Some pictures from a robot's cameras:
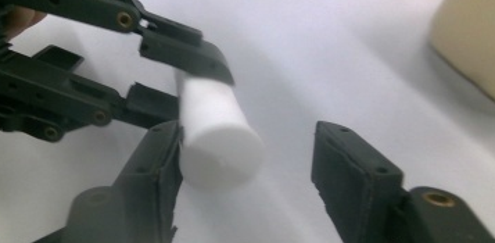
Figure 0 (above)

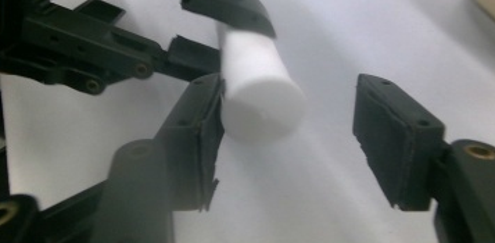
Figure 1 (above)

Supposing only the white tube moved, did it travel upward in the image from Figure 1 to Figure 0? no
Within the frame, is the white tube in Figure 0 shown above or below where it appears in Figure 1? below
